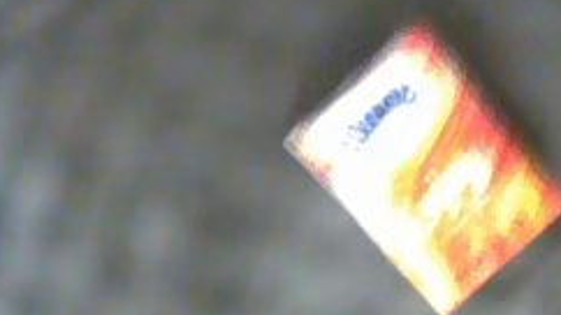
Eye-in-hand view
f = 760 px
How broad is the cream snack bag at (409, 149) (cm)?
about 5.3 centimetres
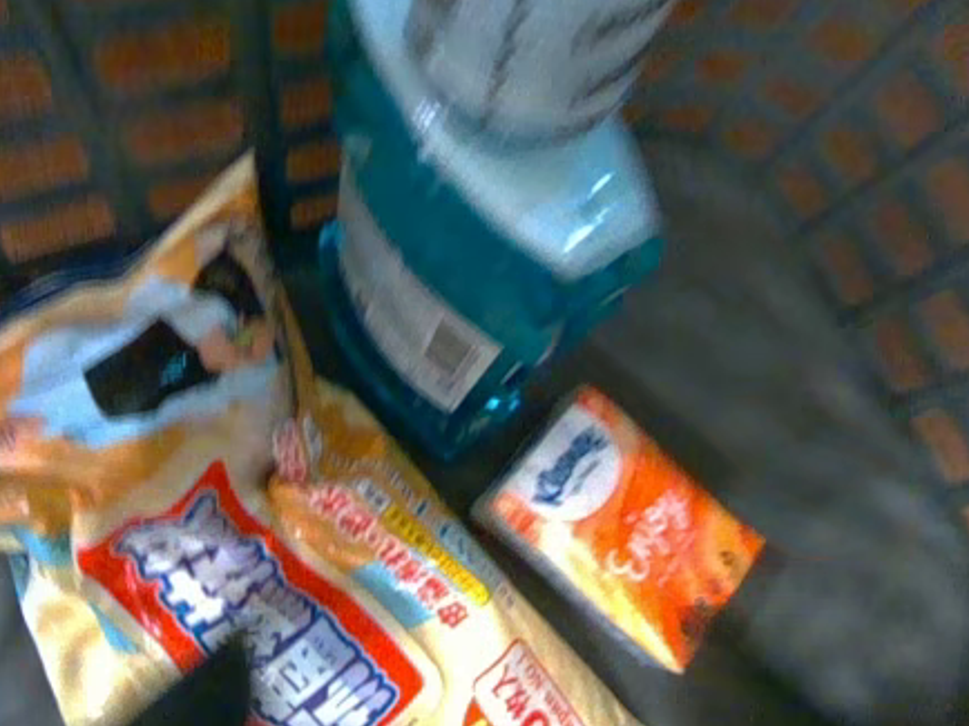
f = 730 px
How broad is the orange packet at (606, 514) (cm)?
about 5.0 centimetres
